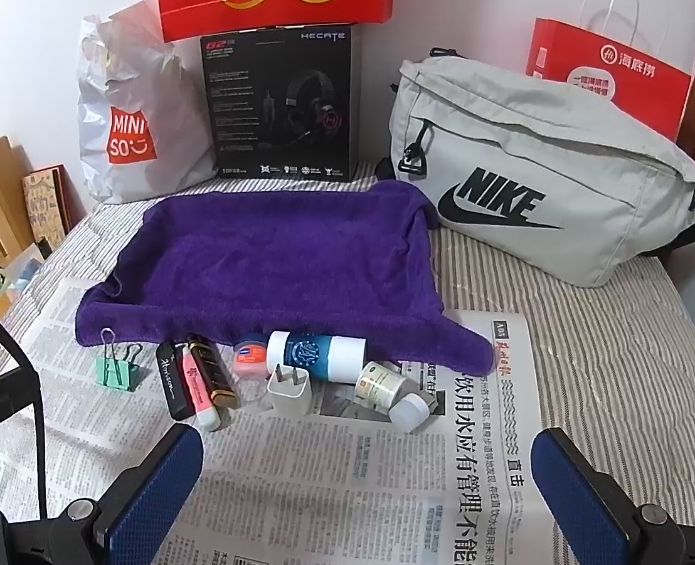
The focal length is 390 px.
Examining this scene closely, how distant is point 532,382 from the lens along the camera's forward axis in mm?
285

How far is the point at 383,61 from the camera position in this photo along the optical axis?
0.502 m

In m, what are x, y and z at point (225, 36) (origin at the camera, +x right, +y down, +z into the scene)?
(-0.165, -0.330, 0.421)

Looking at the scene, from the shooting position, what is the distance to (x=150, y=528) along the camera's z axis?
0.221ft

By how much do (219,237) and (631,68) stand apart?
22.75 inches

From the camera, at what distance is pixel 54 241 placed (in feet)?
2.481

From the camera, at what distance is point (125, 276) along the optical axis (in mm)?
371

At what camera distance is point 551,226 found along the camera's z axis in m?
0.361

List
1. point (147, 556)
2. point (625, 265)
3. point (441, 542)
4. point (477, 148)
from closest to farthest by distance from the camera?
point (147, 556)
point (441, 542)
point (477, 148)
point (625, 265)

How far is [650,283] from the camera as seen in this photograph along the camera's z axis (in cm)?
39.2

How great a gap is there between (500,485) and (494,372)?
10.0 cm

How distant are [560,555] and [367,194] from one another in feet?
1.352

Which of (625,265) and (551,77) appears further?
(625,265)

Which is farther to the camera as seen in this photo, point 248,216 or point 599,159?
point 248,216

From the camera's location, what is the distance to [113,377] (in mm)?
293

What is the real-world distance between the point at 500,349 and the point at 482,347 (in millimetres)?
31

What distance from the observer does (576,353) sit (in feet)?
1.025

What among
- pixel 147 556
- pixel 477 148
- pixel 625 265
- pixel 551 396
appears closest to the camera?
pixel 147 556

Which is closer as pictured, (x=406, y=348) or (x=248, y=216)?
(x=406, y=348)

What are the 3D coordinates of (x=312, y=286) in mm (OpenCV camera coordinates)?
(-35, 4, 380)

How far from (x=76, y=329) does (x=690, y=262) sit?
2.856 ft

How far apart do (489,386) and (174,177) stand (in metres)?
0.511

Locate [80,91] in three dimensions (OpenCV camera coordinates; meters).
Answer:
(-0.396, -0.293, 0.420)
